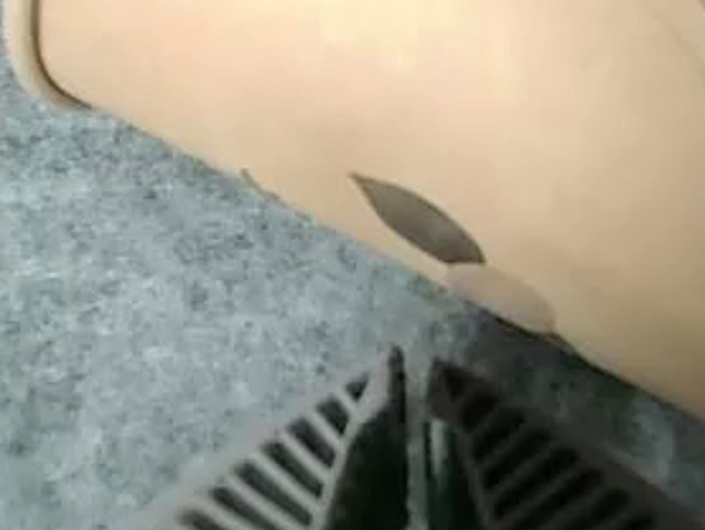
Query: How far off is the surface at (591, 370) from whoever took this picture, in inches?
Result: 5.5
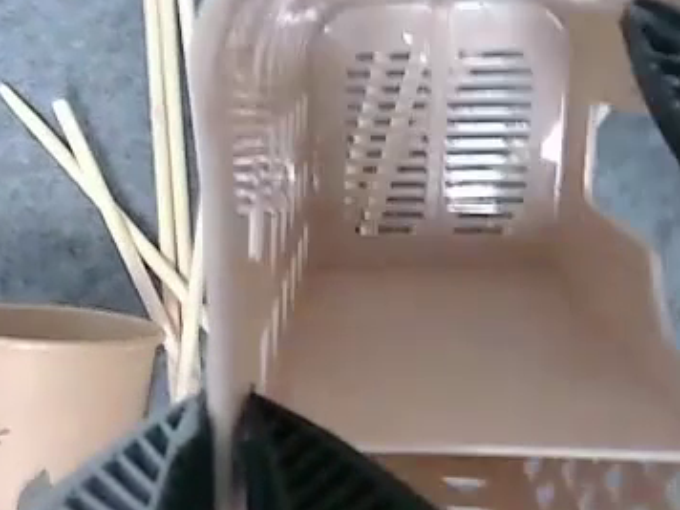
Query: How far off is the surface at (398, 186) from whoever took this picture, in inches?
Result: 9.5
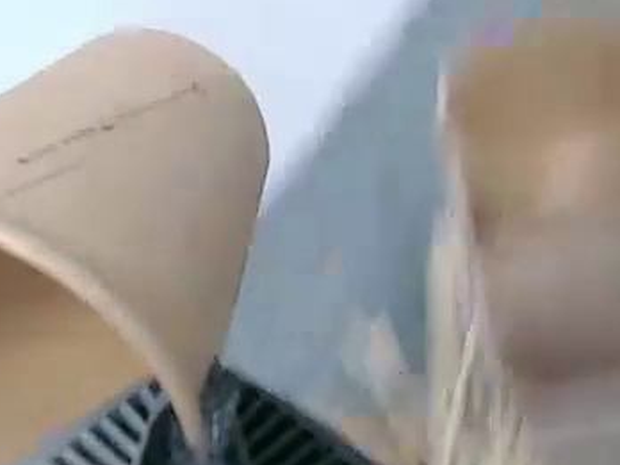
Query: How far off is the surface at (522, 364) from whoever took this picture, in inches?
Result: 15.0
